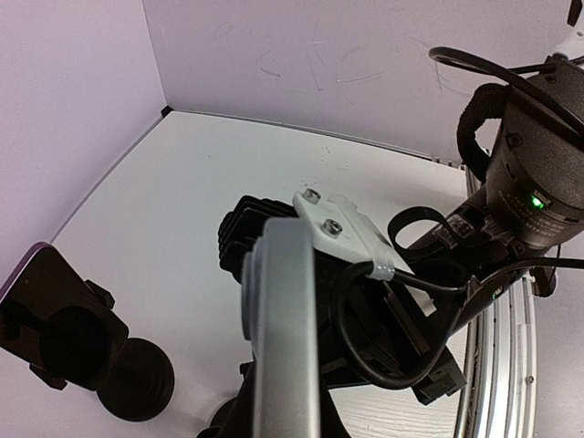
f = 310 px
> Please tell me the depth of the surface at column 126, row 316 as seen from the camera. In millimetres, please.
386 mm.
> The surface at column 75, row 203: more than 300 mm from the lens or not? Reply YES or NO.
YES.
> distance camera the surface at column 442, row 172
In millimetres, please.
553 mm.
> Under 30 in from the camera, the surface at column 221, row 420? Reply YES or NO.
YES.
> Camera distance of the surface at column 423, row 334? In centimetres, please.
12.1 cm.
